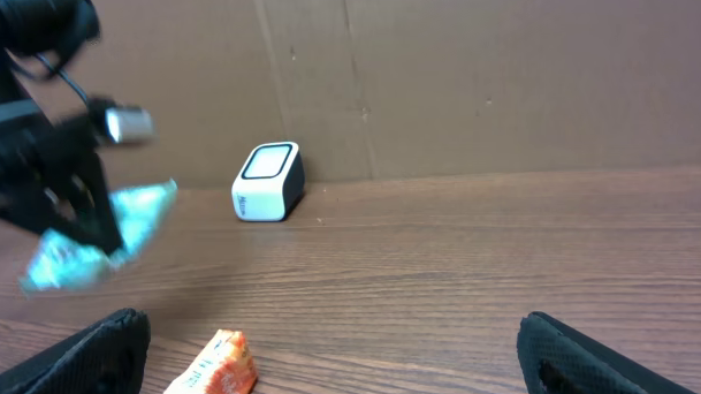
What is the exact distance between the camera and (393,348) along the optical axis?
320 millimetres

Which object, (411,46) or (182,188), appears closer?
(411,46)

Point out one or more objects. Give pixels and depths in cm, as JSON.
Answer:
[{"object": "scanner", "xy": [268, 180], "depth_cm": 56.0}, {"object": "cardboard wall", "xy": [495, 81], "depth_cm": 53.4}]

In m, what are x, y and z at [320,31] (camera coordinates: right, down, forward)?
(-0.046, -0.254, 0.569)

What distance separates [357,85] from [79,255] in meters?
0.442

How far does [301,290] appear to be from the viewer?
409 millimetres

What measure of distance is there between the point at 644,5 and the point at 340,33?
38.5 cm

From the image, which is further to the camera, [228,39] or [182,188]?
[182,188]

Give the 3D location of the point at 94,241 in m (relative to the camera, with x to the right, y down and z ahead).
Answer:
(-0.198, 0.034, 0.282)

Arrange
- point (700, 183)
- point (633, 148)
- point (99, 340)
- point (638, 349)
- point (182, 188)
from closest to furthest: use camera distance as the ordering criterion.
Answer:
point (99, 340) < point (638, 349) < point (700, 183) < point (633, 148) < point (182, 188)

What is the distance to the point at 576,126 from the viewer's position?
53.1 centimetres

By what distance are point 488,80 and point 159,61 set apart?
57.4cm

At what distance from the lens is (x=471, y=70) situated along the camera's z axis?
1.761ft

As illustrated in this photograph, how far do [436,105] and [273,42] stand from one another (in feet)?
0.920

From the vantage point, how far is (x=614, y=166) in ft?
1.774

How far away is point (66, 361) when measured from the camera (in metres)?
0.067

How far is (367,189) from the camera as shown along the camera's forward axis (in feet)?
2.028

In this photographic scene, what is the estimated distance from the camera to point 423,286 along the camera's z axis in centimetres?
38.4
